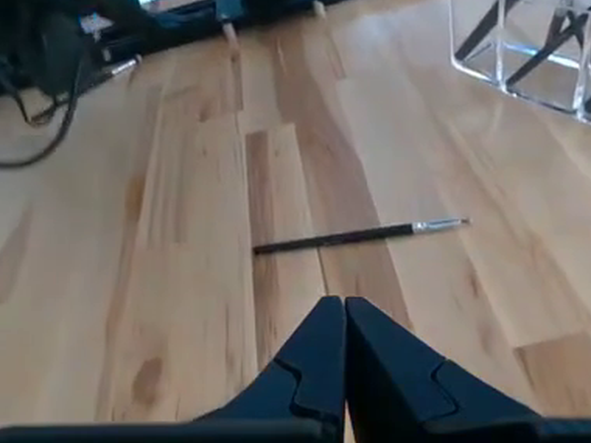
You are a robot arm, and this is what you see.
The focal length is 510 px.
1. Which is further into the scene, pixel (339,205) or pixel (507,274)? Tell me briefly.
In this photo, of pixel (339,205) and pixel (507,274), the more distant one is pixel (339,205).
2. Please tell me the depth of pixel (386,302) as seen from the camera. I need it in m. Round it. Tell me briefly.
Measured from the camera, pixel (386,302) is 0.29 m away.
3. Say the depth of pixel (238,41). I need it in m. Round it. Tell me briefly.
Relative to the camera, pixel (238,41) sits at a depth of 0.58 m.
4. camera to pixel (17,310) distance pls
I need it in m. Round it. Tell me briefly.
Pixel (17,310) is at a depth of 0.35 m.
